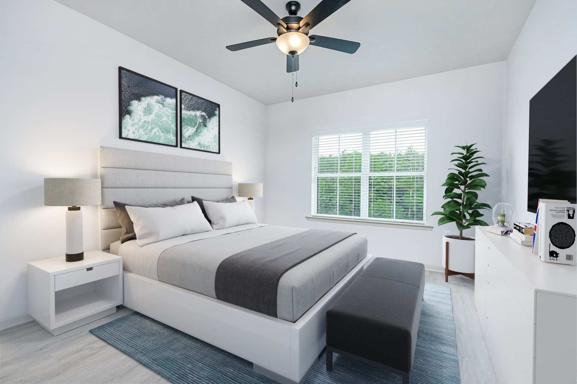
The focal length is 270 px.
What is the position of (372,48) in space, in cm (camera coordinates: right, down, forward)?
(95, -162, 302)

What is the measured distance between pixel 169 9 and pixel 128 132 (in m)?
1.31

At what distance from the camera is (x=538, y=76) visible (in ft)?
7.24

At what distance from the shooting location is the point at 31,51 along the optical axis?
2207mm

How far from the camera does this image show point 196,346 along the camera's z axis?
6.18 ft

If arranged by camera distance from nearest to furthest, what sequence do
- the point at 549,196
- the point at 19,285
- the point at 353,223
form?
1. the point at 549,196
2. the point at 19,285
3. the point at 353,223

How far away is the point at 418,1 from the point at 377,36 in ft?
1.80

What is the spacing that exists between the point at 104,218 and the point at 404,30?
3490mm

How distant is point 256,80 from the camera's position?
397 cm

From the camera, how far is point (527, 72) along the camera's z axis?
2.48 m

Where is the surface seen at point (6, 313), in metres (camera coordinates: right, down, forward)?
(-2.21, 0.95, 2.11)

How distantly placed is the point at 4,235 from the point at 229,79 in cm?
305

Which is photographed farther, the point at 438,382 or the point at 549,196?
the point at 549,196

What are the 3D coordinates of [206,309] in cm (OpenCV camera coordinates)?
(-55, 79, 181)

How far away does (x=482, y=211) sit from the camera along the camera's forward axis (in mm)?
3449

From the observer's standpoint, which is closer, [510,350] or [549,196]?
[510,350]

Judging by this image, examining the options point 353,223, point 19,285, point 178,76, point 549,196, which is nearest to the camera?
point 549,196

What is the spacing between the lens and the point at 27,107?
2195mm

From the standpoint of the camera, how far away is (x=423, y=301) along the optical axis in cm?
267

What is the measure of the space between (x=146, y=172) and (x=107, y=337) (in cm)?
167

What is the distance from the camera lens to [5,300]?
2.10m

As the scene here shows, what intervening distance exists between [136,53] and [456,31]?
11.1ft

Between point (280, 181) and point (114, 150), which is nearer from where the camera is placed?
point (114, 150)
